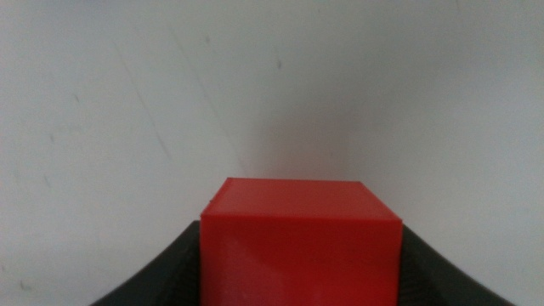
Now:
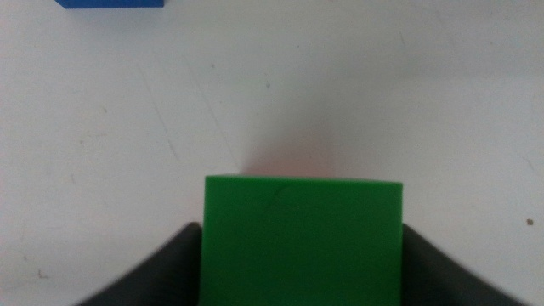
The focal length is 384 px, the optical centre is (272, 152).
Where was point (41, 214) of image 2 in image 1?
[15, 221]
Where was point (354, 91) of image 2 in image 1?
[385, 69]
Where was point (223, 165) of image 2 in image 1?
[224, 163]
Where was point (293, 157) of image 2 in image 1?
[308, 153]
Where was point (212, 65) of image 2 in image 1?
[206, 39]
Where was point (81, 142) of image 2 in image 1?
[51, 137]
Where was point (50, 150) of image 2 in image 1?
[16, 147]
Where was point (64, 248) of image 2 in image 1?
[45, 258]
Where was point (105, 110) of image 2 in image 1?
[77, 98]
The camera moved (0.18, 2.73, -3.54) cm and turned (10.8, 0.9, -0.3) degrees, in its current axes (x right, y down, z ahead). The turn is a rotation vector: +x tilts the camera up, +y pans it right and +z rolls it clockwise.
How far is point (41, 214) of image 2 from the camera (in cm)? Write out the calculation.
Match in image 1: (15, 221)
Lens distortion: small
Without the rotation = (15, 221) rotated by (-10.8, -0.9, 0.3) degrees = (-9, 299)
Parallax in y = 299 − 214 = 85 px
Pixels from centre = 299 − 152 = 147 px
Depth = (focal length × move down − pixels from centre × move ahead) ÷ parallax = (384 × 2.73 − 147 × (-3.54)) ÷ 85 = (1048.32 − (-520.38)) ÷ 85 = 1568.7 ÷ 85 = 18.5 cm
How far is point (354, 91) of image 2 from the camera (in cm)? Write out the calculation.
Match in image 1: (385, 69)
Lens distortion: small
Without the rotation = (385, 69) rotated by (-10.8, -0.9, 0.3) degrees = (376, 143)
Parallax in y = 143 − 91 = 52 px
Pixels from centre = 143 − 152 = -9 px
Depth = (focal length × move down − pixels from centre × move ahead) ÷ parallax = (384 × 2.73 − (-9) × (-3.54)) ÷ 52 = (1048.32 − 31.86) ÷ 52 = 1016.46 ÷ 52 = 19.5 cm
